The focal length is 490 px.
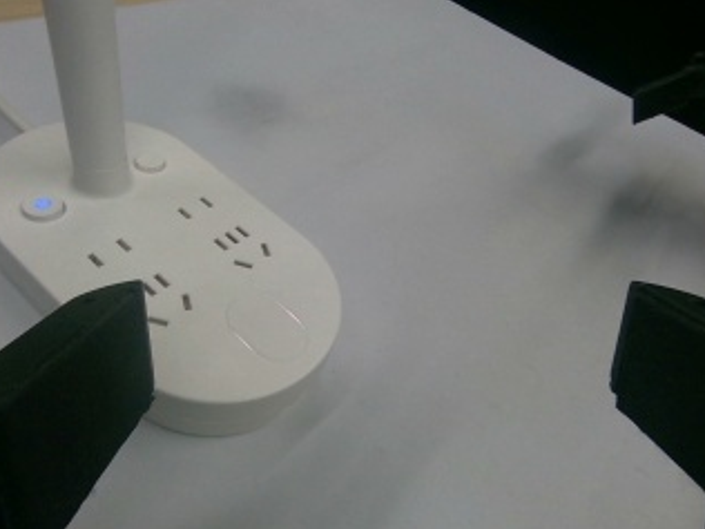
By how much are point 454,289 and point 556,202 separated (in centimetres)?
14.1

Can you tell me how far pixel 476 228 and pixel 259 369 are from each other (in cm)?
19.0

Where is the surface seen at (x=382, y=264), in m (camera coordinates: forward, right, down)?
(0.273, 0.017, 0.000)

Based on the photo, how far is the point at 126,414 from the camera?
0.08 meters

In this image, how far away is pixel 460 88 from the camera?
1.458 ft

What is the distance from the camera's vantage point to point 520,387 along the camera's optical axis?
0.24 m

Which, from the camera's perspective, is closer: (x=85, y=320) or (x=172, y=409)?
(x=85, y=320)

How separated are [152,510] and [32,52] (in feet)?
1.01

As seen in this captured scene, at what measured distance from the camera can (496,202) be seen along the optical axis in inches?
13.46

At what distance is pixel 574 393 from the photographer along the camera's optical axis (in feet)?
0.81

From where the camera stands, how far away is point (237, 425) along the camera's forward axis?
180 millimetres

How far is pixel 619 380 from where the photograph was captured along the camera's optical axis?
0.09 meters

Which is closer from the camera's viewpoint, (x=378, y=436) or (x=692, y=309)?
(x=692, y=309)

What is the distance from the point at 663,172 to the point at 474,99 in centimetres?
18.1

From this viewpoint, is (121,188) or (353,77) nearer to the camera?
(121,188)

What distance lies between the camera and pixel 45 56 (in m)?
0.32

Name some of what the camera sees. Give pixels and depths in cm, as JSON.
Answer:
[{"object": "stem", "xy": [92, 99], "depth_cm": 17.7}, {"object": "blue lit button", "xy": [41, 206], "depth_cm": 19.6}]

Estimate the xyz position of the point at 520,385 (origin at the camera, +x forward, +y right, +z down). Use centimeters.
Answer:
(24.3, 8.4, 6.0)
